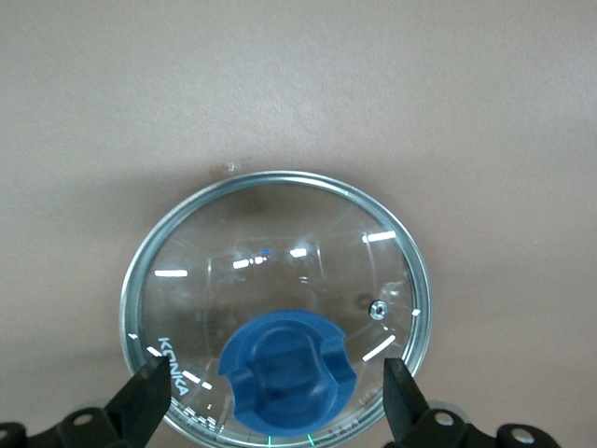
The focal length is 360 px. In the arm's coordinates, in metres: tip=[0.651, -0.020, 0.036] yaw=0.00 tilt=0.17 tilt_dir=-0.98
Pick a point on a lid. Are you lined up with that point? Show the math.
Lid: at (279, 279)
Spot straight below the gripper: (278, 364)
Gap right in the image ≈ 0.002 m
Gap up in the image ≈ 0.024 m
Image right, in the arm's axes = (cos(yaw), sin(yaw)) = (cos(0.00), sin(0.00)) = (1.000, 0.000)
Image up, in the arm's axes = (-sin(yaw), cos(yaw)) = (0.000, 1.000)
Move = gap right × image right + gap up × image up = 0.002 × (1.000, 0.000) + 0.024 × (0.000, 1.000) = (0.002, 0.024) m
Goal = tip + move = (0.651, -0.020) + (0.002, 0.024) = (0.653, 0.004) m
Length of the move = √(0.002² + 0.024²) = 0.024 m
Lined up (within 0.02 m)? 0.024 ≥ 0.02, so no
